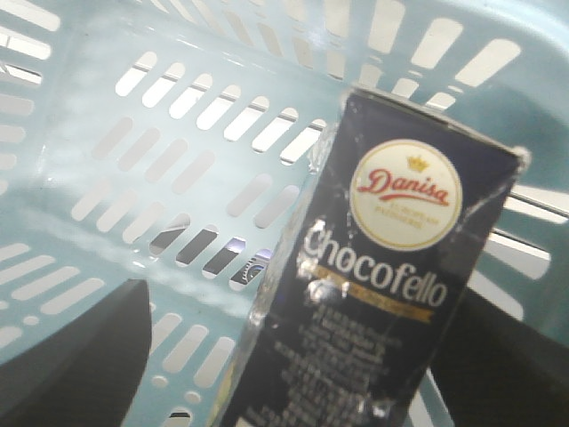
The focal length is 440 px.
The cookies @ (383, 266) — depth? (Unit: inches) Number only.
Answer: 3.7
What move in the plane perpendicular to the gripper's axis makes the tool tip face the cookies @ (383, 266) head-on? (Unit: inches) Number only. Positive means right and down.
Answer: +0.8, -1.0
